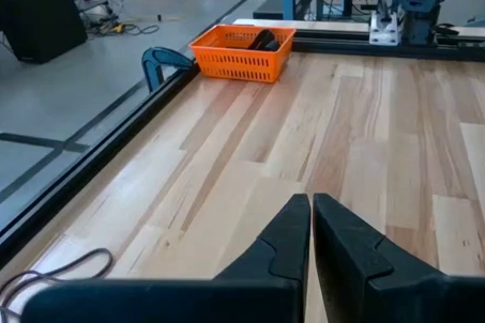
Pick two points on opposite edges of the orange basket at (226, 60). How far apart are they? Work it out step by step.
True size ~ 15.5 cm
Edge pixels: (191, 50), (288, 55)
Apparent size = sqrt((288 - 191)**2 + (55 - 50)**2) = 97 px
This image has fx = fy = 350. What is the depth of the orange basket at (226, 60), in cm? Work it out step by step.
Depth = focal length * true size / apparent size = 350 * 15.5 / 97 = 55.9 cm
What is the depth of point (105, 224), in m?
0.334
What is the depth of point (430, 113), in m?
0.465
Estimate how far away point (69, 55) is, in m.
3.083
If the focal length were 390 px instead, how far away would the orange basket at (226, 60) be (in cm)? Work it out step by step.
Depth = focal length * true size / apparent size = 390 * 15.5 / 97 = 62.3 cm
